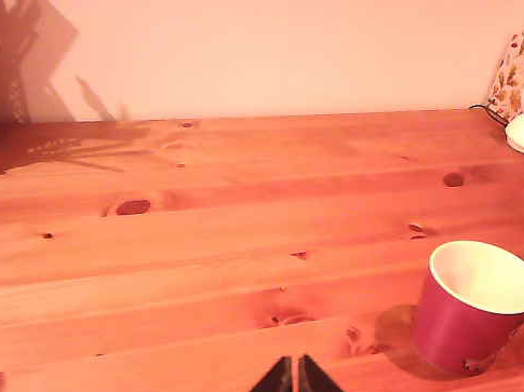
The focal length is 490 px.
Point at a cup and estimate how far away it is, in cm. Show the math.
Location: (481, 292)
Edge pixels: (462, 375), (493, 245)
Size in pixels = √((493 - 462)² + (375 - 245)²) = 134 px
True size ≈ 10.9 cm
Distance from the camera = focal length · true size / size in pixels = 490 · 10.9 / 134 = 39.9 cm
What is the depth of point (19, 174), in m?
0.60
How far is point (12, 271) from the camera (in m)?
0.46
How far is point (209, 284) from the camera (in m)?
0.47
